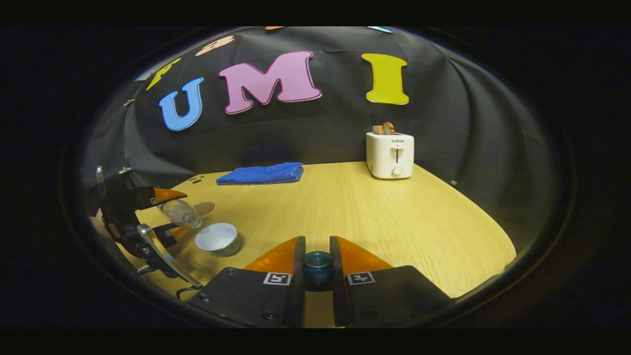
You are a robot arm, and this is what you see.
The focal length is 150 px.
1. Looking at this photo, what's the depth of the surface at [437, 220] in centimetres? Just the number.
21
2. Could you work out the distance between the surface at [352, 283] and the surface at [231, 153] in centimetres? Just the number.
69
3. How far into the scene is the surface at [352, 283], counting from the camera in centimetres? Just the number.
6
4. Say which is more distant from the camera: the surface at [368, 238] or the surface at [247, 212].
surface at [247, 212]
